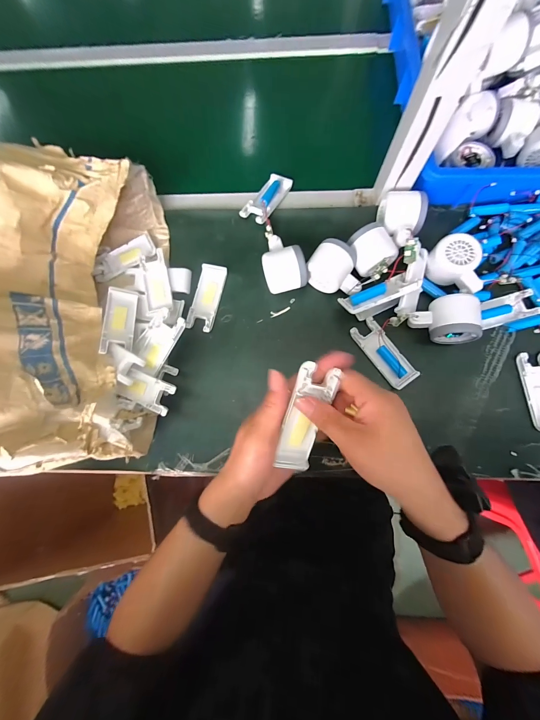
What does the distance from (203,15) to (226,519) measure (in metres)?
1.240

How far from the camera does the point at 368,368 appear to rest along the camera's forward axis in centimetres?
39.5

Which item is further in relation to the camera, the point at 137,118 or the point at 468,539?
the point at 137,118

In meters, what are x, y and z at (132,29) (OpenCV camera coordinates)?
(-0.364, -0.875, 0.721)

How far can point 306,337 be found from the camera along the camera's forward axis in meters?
0.408

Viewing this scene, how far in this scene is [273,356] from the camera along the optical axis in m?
0.408

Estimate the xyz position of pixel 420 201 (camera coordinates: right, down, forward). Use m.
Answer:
(0.206, -0.218, 0.373)

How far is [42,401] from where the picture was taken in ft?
1.024

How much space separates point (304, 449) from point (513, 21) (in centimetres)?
62.5

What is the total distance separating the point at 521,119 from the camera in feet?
1.364

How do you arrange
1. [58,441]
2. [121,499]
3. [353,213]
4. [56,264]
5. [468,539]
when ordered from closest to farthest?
1. [468,539]
2. [58,441]
3. [56,264]
4. [353,213]
5. [121,499]

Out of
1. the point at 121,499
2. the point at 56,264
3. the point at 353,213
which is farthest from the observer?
the point at 121,499

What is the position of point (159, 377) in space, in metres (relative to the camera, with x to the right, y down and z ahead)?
(-0.153, 0.024, 0.378)

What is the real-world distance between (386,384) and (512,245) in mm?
273

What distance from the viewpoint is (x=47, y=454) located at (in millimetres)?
302

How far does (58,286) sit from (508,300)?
0.627m

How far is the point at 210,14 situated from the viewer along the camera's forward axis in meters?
0.764

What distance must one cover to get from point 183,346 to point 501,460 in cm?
46.1

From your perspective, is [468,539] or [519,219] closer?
[468,539]

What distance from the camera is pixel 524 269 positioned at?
406mm

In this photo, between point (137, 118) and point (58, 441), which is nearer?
point (58, 441)

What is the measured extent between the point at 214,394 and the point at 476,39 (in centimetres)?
45.4

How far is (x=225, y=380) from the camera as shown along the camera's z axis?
0.404 metres
